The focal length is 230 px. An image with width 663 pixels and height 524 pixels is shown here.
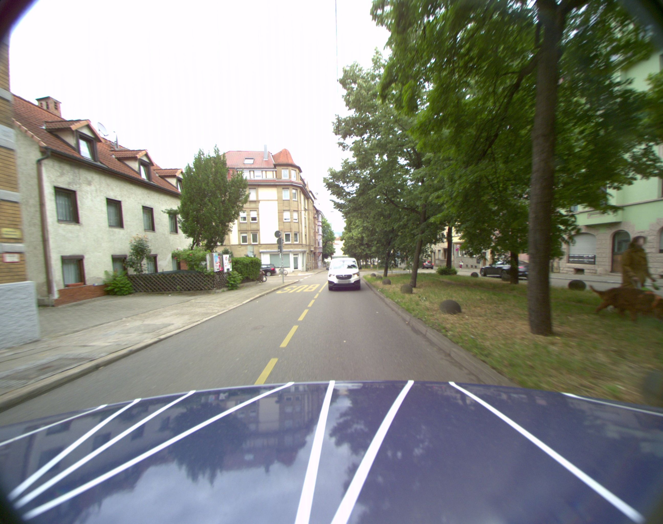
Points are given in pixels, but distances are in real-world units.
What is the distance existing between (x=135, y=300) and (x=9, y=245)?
7627 millimetres

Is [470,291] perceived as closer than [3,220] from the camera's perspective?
No

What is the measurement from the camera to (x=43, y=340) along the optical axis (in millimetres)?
5740

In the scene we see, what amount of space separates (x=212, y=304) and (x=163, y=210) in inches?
412

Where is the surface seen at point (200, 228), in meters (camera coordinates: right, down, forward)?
(-8.18, -2.23, 14.40)

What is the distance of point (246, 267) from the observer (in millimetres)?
16204

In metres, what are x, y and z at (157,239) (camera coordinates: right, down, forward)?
(-11.78, -1.69, 15.63)

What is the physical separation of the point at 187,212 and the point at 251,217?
21412 millimetres

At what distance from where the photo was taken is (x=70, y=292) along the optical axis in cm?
1057

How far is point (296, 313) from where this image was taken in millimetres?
7793

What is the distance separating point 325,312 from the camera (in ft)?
26.0

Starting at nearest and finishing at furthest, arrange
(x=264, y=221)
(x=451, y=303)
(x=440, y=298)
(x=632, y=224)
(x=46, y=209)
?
(x=451, y=303)
(x=440, y=298)
(x=46, y=209)
(x=632, y=224)
(x=264, y=221)

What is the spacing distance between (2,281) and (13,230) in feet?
3.50

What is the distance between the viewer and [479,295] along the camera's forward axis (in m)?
8.46

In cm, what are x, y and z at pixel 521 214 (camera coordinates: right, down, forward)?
(434, -115, 534)

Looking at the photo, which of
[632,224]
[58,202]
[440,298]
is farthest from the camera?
[632,224]

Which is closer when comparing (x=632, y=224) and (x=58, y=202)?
(x=58, y=202)

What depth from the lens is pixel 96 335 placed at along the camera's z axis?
5991 millimetres

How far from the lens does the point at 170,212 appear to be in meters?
14.7

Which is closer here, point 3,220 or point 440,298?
point 3,220

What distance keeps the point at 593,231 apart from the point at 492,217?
1761 centimetres

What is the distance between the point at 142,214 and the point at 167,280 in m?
5.58

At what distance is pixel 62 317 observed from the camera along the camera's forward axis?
28.0 ft
